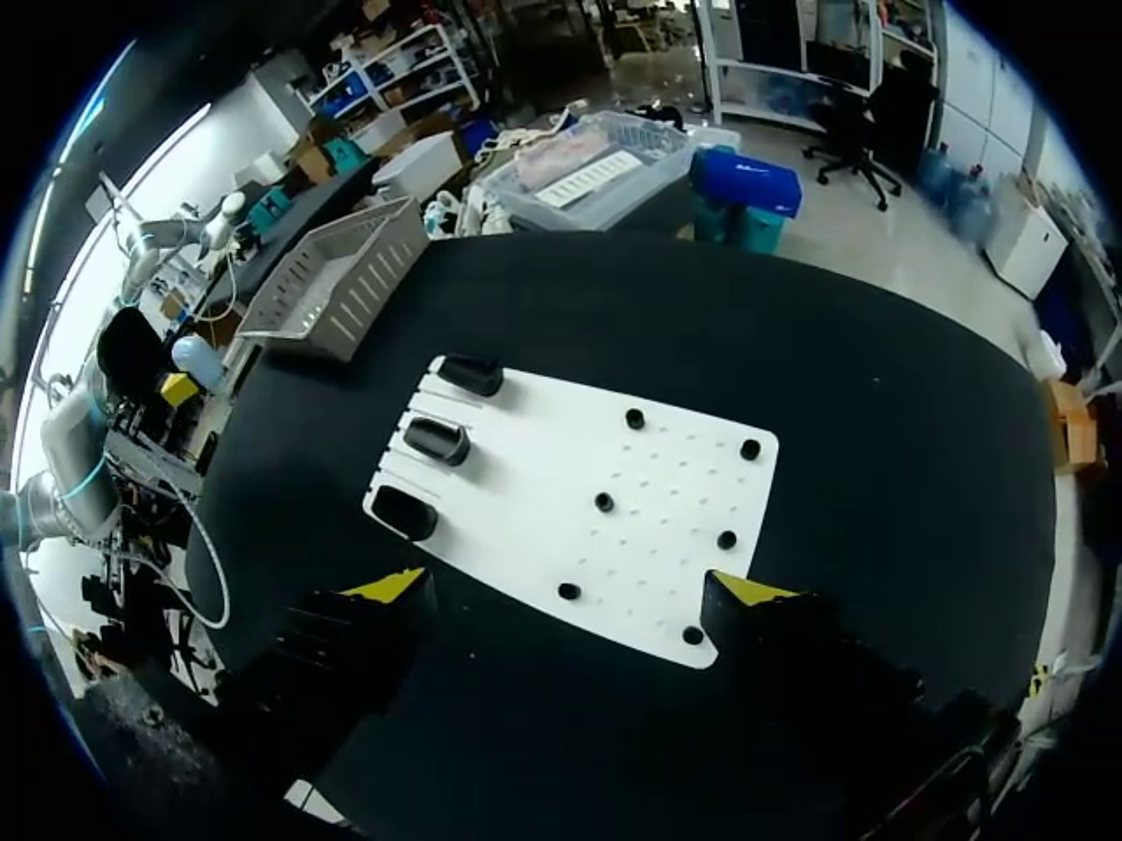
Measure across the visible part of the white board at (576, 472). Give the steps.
True size ≈ 15.7 cm
Opposite edges: (532, 605), (604, 391)
Apparent size = √((604 − 532)² + (605 − 391)²) = 226 px
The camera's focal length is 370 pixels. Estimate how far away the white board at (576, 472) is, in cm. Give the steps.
Depth = focal length × true size ÷ apparent size = 370 × 15.7 ÷ 226 = 25.7 cm
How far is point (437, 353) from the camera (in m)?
0.344
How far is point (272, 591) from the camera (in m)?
0.293
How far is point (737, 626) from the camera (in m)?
0.077
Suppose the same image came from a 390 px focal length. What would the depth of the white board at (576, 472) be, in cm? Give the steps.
Depth = focal length × true size ÷ apparent size = 390 × 15.7 ÷ 226 = 27.1 cm
